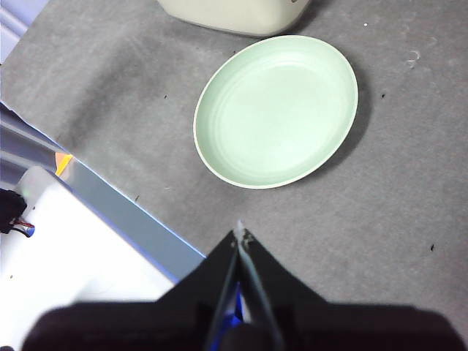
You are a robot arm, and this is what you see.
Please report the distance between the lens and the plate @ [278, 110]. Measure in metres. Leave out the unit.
0.399
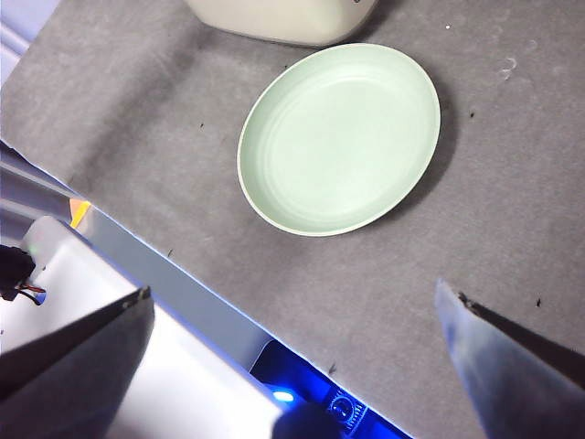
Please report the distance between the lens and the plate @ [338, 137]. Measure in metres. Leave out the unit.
0.401
